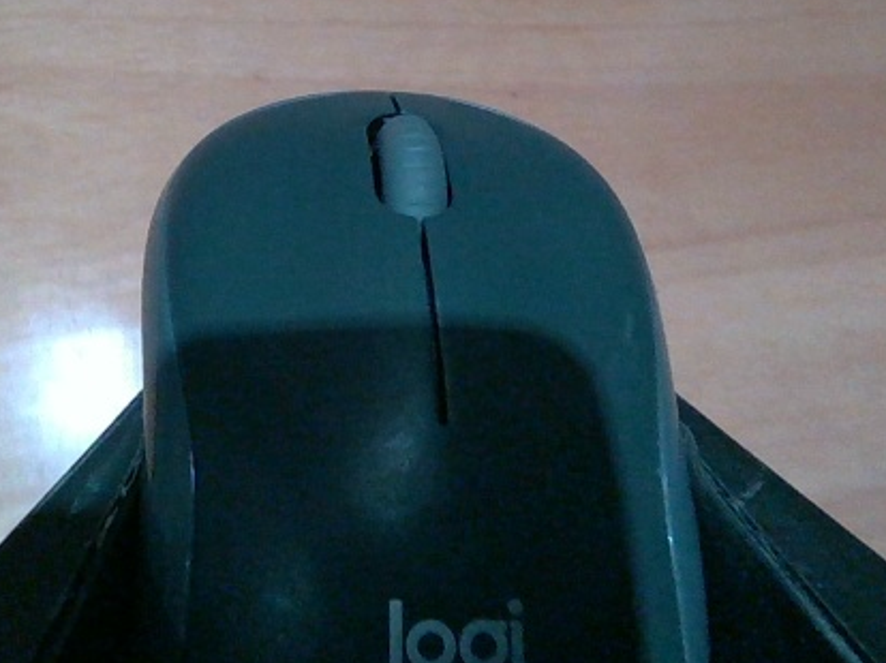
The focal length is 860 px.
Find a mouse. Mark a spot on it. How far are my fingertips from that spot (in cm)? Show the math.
Where the fingertips would meet: at (395, 411), depth ~ 10.0 cm
Mouse: at (416, 510), depth ~ 7.2 cm
Forward = object depth - fingertip depth = 7.2 - 10.0 = -2.8 cm
Right of the fingertips ~ 0.0 cm
Down from the fingertips ~ 0.2 cm
Straight-line distance = sqrt(forward**2 + right**2 + down**2) = sqrt((-2.8)**2 + 0.0**2 + 0.2**2) = 2.8 cm
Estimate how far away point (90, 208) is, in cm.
15.9
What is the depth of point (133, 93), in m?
0.174
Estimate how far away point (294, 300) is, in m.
0.082
